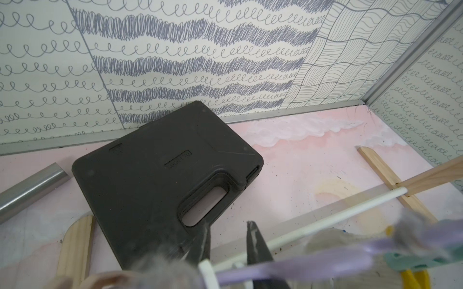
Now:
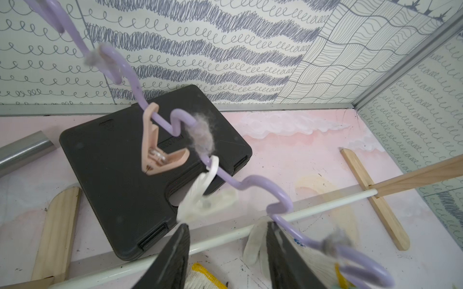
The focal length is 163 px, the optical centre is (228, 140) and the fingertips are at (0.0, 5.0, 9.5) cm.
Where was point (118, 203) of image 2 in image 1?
[130, 228]
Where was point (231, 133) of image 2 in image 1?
[240, 144]
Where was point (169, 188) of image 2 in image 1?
[182, 207]
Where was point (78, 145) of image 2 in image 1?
[89, 173]
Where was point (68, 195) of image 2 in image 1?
[82, 225]
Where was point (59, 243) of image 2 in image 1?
[74, 275]
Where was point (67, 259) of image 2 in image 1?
out of view
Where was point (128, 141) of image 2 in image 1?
[137, 163]
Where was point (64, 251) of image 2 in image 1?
[79, 284]
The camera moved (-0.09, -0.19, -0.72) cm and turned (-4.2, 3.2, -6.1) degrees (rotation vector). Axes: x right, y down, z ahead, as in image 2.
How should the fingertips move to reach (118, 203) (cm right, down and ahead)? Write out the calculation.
In image 1: (130, 228)
Lens distortion: small
Corrected for the turn = (130, 228) rotated by (4.2, -3.2, 6.1) degrees = (112, 205)
Disparity in x = 112 − 118 = -6 px, too small to triangulate
Depth ≈ 19.5 cm
Right of the camera ≈ -13.2 cm
Down from the camera ≈ 7.0 cm
Offset = (right, down, depth) − fingertips = (-13.2, 7.0, 19.5) − (0.0, 5.0, 9.5) = (-13.2, 2.0, 10.0) cm
Would closing now pinch that exact spot? no
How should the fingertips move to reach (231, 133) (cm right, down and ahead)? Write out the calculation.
In image 1: (240, 144)
Lens distortion: small
Corrected for the turn = (240, 144) rotated by (4.2, -3.2, 6.1) degrees = (231, 133)
Disparity in x = 231 − 231 = 0 px, too small to triangulate
Depth ≈ 29.5 cm
Right of the camera = (x − centre x) × depth / focal length = (231 − 228) × 29.5 / 163 = 0.5 cm
Down from the camera = (y − centre y) × depth / focal length = (133 − 140) × 29.5 / 163 = -1.3 cm
Offset = (right, down, depth) − fingertips = (0.5, -1.3, 29.5) − (0.0, 5.0, 9.5) = (0.5, -6.3, 20.0) cm
Would closing now pinch that exact spot? no
